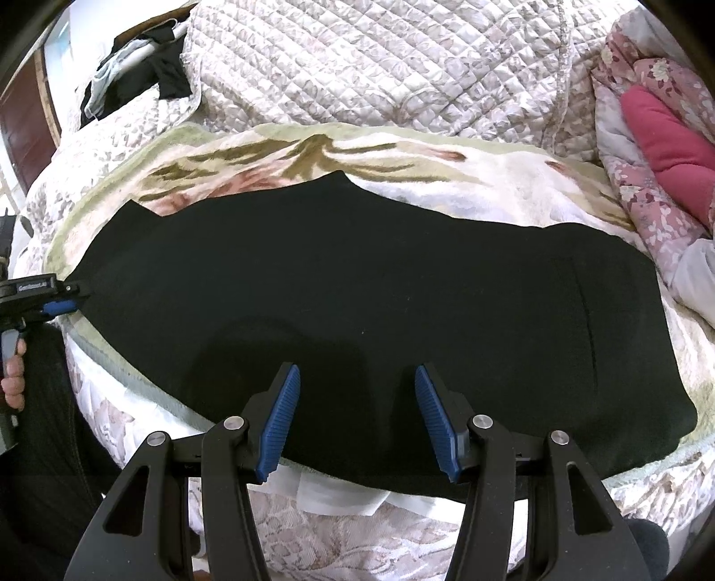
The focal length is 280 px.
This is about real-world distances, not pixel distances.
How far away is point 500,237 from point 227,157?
414 mm

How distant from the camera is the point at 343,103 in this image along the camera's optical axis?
412 mm

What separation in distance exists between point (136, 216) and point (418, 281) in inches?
14.23

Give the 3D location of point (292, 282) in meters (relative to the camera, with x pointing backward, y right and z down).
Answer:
(-0.168, -0.039, -0.010)

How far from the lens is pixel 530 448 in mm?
62

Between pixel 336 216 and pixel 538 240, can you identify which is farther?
pixel 336 216

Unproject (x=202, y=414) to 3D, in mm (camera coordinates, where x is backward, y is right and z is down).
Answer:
(-122, -82, 62)

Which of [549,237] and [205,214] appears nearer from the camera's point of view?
[549,237]

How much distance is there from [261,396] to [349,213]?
164 mm

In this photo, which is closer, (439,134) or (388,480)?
(388,480)

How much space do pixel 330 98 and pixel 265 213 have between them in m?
0.358

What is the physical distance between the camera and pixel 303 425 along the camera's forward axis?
4.64 inches

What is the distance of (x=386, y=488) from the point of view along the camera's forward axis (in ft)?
0.325

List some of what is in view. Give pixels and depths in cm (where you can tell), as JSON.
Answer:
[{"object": "pants", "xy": [358, 291], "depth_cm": 16.1}, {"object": "quilted bedspread", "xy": [358, 67], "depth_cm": 36.9}, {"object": "pink cushion", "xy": [662, 130]}, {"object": "blanket", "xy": [447, 179], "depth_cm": 26.3}]

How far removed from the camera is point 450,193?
0.250 metres

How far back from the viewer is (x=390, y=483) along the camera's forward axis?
0.100 metres

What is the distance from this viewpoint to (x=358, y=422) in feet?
0.383

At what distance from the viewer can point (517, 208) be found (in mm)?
238
